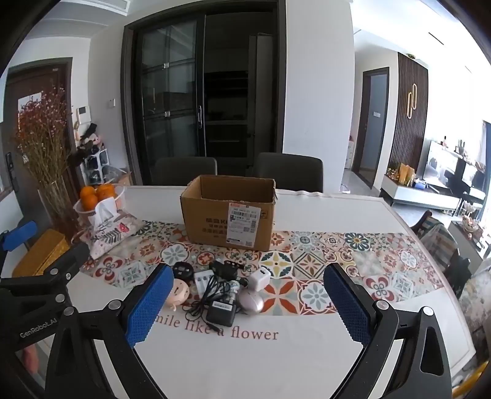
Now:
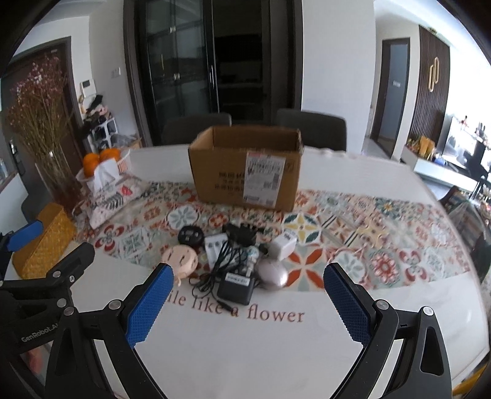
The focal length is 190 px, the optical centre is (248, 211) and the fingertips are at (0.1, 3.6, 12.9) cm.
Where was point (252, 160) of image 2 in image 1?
[233, 209]
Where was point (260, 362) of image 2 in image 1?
[243, 372]
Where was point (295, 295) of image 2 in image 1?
[270, 318]
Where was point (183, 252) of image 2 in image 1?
[177, 284]
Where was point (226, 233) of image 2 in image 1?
[213, 269]
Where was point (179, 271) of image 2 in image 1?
[175, 299]
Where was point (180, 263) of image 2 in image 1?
[175, 293]
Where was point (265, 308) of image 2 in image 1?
[245, 329]
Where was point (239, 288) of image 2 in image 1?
[224, 312]
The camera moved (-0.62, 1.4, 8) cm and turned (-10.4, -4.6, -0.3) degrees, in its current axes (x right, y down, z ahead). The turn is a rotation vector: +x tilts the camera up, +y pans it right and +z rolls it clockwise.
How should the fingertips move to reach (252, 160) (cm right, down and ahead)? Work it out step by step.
Match in image 1: (233, 209)
Lens distortion: too large to triangulate
Estimated depth ≈ 36.0 cm
Right of the camera ≈ 0.7 cm
Down from the camera ≈ -9.9 cm
Offset = (right, down, depth) - fingertips = (0.7, -9.9, 36.0) - (0.1, 3.6, 12.9) = (0.6, -13.5, 23.1) cm
Would closing now pinch that exact spot? no
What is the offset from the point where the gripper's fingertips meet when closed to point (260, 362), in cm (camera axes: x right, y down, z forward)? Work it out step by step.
Match in image 1: (243, 372)
Lens distortion: too large to triangulate
Estimated depth ≈ 20.8 cm
Right of the camera ≈ 1.8 cm
Down from the camera ≈ 21.8 cm
Offset = (right, down, depth) - fingertips = (1.8, 21.8, 20.8) - (0.1, 3.6, 12.9) = (1.7, 18.2, 7.9) cm
Would closing now pinch that exact spot? no
